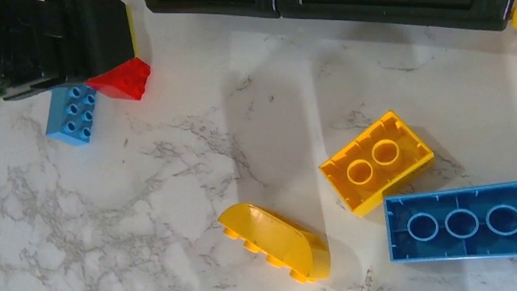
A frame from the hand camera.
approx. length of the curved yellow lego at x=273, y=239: 7 centimetres
